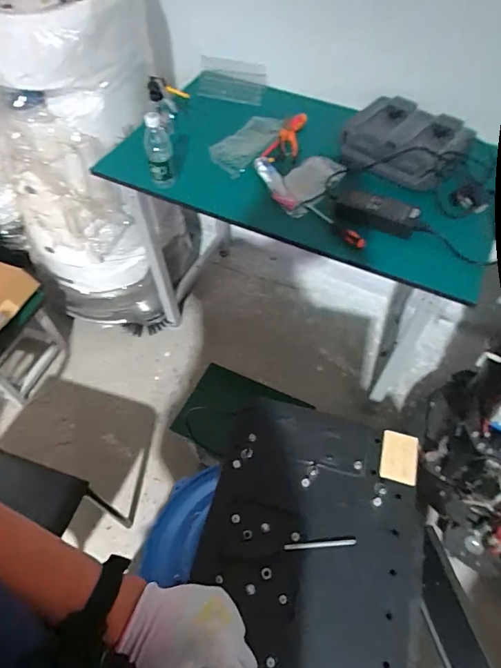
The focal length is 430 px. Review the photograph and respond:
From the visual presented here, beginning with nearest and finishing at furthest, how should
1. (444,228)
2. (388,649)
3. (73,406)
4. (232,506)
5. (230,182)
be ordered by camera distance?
(388,649) → (232,506) → (444,228) → (230,182) → (73,406)

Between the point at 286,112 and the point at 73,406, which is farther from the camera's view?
the point at 73,406

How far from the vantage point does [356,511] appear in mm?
484

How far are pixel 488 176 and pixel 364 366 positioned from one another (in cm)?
80.8

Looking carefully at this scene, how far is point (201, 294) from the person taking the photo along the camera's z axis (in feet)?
5.860

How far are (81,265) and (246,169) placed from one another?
0.704m

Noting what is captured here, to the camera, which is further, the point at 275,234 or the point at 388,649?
the point at 275,234

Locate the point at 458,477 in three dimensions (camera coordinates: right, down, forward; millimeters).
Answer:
(585, 402, 1216)

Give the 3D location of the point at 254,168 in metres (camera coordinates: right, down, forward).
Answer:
(0.012, -0.436, 1.142)

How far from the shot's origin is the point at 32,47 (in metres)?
1.034

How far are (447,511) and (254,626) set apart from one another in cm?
99.2

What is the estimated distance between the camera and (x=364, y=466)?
512 mm

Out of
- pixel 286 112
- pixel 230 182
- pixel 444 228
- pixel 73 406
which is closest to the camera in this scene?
pixel 444 228

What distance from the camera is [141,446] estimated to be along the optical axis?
1.424 m

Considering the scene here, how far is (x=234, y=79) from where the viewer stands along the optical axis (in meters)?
1.451

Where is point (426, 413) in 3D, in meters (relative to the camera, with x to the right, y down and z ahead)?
(0.546, 0.246, 1.346)

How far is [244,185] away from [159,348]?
79.0cm

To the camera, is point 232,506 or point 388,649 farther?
point 232,506

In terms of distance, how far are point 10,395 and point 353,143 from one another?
4.479 feet

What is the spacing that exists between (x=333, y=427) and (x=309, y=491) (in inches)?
3.33

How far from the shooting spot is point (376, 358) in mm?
1666

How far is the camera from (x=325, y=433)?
53.3 centimetres

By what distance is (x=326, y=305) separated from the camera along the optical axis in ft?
6.006
